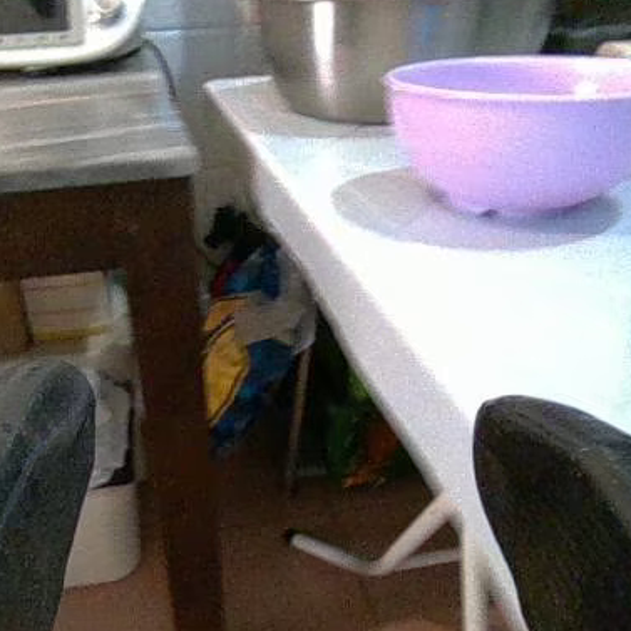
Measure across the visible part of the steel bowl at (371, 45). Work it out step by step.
Physical size ≈ 22.5 cm
Opposite edges: (265, 49), (543, 40)
Apparent size = √((543 - 265)² + (49 - 40)²) = 278 px
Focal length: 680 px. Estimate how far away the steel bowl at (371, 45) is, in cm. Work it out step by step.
Depth = focal length × physical size / apparent size = 680 × 22.5 / 278 = 55.0 cm
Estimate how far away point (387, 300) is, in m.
0.282
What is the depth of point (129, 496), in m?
0.984
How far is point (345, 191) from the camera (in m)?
0.408
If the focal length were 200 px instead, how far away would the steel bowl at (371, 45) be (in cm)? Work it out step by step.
Depth = focal length × physical size / apparent size = 200 × 22.5 / 278 = 16.2 cm
